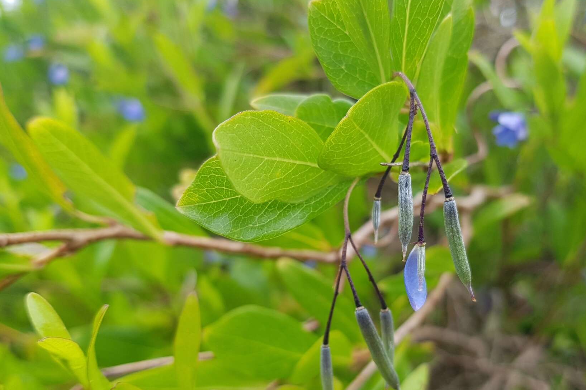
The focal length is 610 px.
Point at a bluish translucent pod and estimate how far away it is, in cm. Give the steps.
Location: (414, 280)
Endpoints: (412, 248), (416, 310)
Size in pixels = √((416 - 412)² + (310 - 248)²) = 62 px
Actual size ≈ 1.3 cm
Distance = focal length × actual size / size in pixels = 610 × 1.3 / 62 = 12.8 cm
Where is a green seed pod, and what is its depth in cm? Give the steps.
Location: (457, 244)
Endpoints: (446, 198), (473, 300)
Size in pixels = √((473 - 446)² + (300 - 198)²) = 106 px
Actual size ≈ 2.0 cm
Distance = focal length × actual size / size in pixels = 610 × 2.0 / 106 = 11.5 cm
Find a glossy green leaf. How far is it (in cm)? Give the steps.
Location: (244, 212)
Endpoints: (178, 202), (341, 199)
Size in pixels = √((341 - 178)² + (202 - 199)²) = 163 px
Actual size ≈ 3.4 cm
Distance = focal length × actual size / size in pixels = 610 × 3.4 / 163 = 12.7 cm
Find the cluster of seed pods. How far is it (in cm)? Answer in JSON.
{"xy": [411, 263], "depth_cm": 12.6}
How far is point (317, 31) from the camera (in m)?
0.125
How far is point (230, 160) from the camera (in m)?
0.113
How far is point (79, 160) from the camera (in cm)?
14.8
